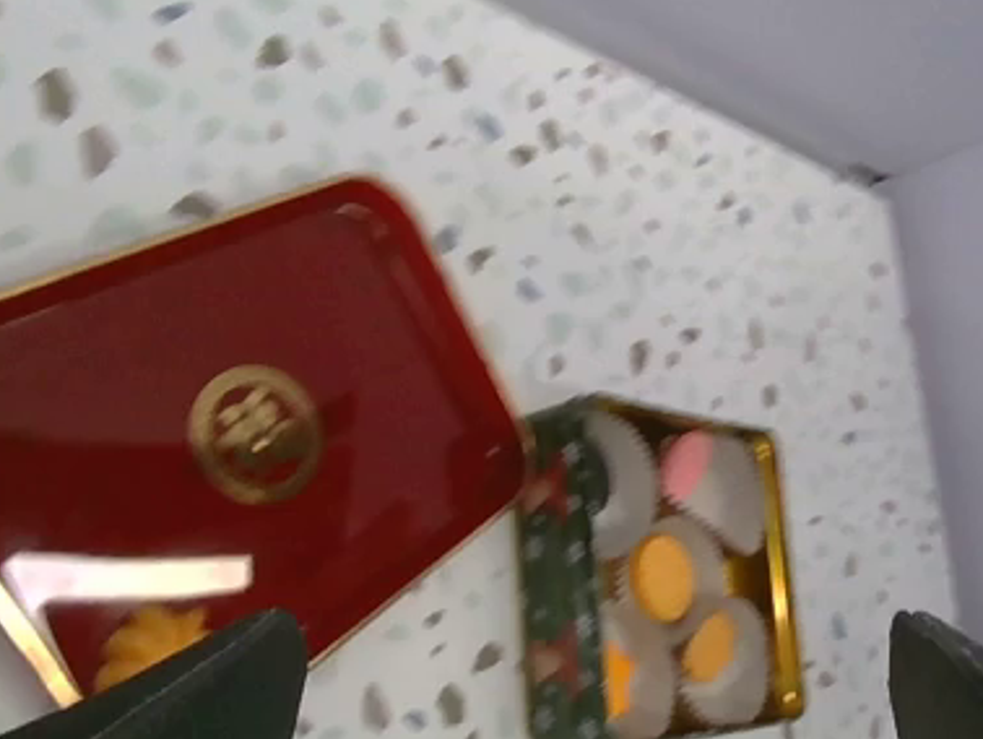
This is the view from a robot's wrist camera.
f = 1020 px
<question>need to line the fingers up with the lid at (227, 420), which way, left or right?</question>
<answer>left</answer>
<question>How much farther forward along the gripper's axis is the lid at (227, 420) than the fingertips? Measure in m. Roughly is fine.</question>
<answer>0.20</answer>
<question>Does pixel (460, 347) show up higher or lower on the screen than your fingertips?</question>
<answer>higher</answer>
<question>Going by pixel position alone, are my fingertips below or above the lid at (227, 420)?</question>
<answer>below</answer>
